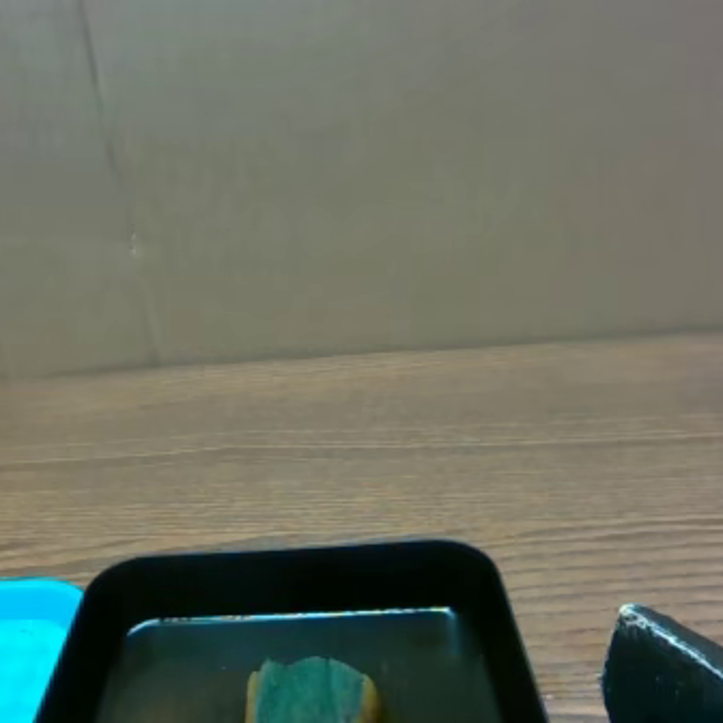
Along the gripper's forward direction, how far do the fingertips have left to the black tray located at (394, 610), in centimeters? 19.2
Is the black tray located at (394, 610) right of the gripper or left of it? right
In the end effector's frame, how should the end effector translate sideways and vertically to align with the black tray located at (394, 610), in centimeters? 6.1 right and 16.9 down
